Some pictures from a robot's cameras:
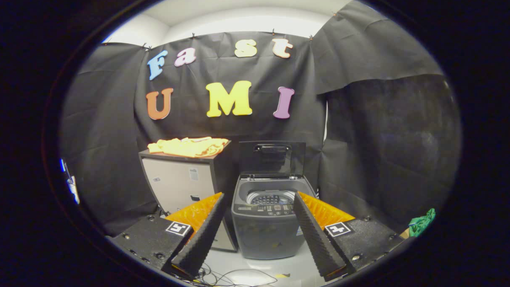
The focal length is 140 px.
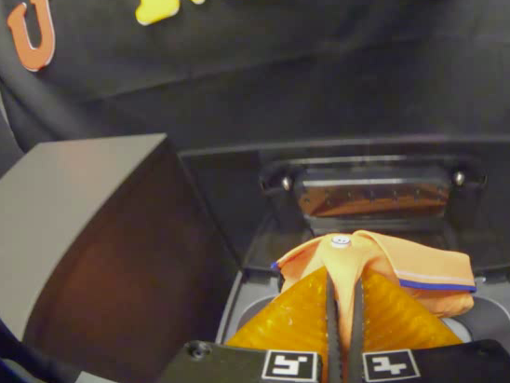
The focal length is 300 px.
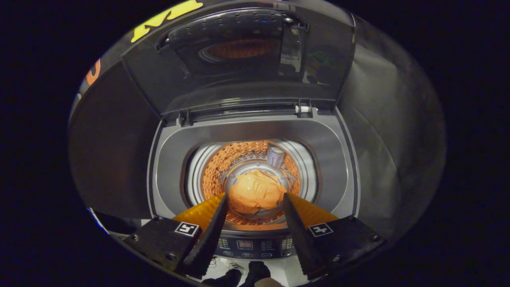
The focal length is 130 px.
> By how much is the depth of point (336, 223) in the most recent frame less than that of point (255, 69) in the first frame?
88.7 cm
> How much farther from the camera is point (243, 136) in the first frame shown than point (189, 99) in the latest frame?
91.1 cm
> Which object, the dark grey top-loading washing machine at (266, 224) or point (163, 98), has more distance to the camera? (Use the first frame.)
point (163, 98)
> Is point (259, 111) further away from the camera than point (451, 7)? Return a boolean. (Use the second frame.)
true
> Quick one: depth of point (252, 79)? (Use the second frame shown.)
around 56.1 cm
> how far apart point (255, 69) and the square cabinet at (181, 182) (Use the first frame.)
around 104.2 cm
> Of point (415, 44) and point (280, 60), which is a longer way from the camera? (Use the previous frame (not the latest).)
point (280, 60)
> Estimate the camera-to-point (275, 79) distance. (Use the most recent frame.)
around 18.9 cm
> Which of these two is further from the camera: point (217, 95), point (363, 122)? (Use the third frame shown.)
point (363, 122)
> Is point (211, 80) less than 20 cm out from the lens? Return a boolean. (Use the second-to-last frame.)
false
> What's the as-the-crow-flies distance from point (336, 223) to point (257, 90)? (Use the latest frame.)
around 23.2 cm
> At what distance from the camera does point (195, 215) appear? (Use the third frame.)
around 9.3 cm
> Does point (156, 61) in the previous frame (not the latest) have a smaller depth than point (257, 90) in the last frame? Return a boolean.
false
